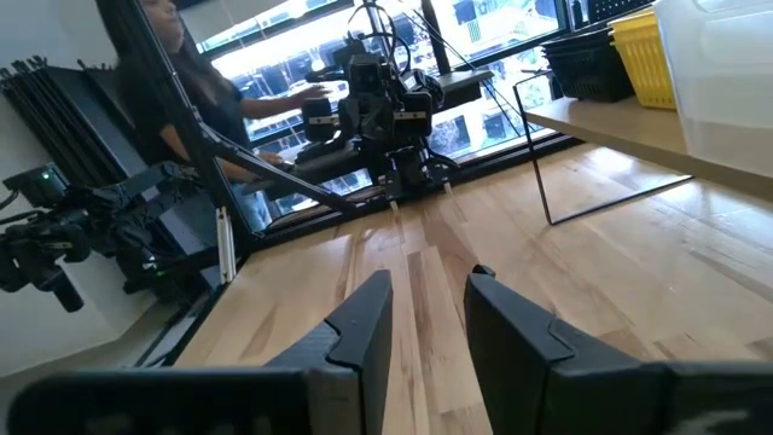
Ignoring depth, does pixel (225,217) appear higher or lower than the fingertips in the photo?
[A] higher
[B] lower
[A] higher
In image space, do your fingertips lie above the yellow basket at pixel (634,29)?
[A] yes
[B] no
[B] no
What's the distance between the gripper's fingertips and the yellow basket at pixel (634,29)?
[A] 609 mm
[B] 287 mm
[B] 287 mm
